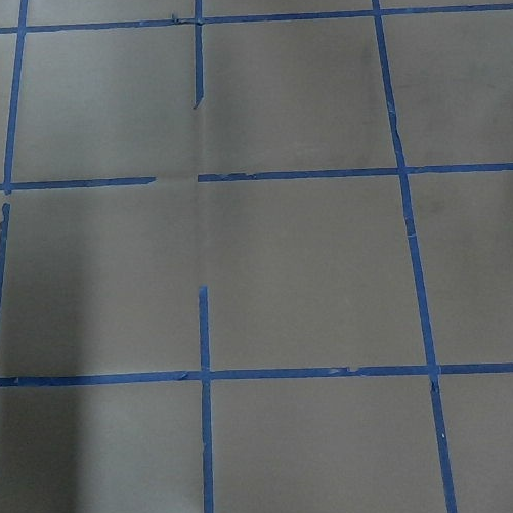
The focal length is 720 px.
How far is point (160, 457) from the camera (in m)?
0.75
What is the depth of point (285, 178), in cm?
87.6
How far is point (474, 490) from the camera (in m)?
0.72
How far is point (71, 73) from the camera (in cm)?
95.8
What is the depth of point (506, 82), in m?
0.91
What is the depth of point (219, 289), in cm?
82.7
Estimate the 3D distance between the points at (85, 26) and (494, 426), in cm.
70.3
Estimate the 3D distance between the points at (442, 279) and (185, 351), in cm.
30.5
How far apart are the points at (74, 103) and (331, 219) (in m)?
0.36
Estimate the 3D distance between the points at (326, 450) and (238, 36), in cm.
53.3
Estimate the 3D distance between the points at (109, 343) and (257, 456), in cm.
20.1
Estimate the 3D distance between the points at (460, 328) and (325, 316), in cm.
14.9
